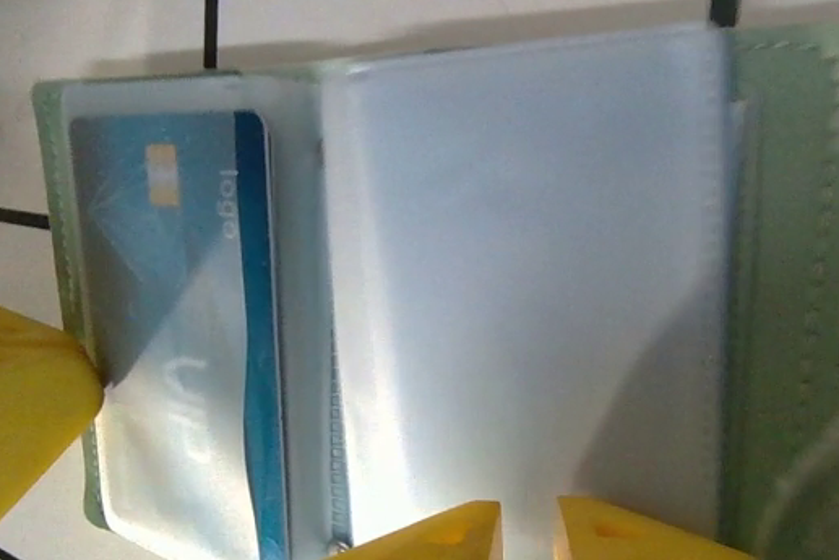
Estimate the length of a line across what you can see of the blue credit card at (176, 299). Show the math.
Real size ≈ 7.4 cm
Endpoints: (168, 115), (186, 500)
Size in the image = √((186 - 168)² + (500 - 115)²) = 385 px
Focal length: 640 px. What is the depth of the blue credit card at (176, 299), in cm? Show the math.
Depth = focal length · real size / size in the image = 640 · 7.4 / 385 = 12.3 cm
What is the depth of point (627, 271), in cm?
8.3
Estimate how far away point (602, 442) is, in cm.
8.8
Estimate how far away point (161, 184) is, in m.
0.119
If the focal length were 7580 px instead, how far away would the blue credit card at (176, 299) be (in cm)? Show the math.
Depth = focal length · real size / size in the image = 7580 · 7.4 / 385 = 145.7 cm
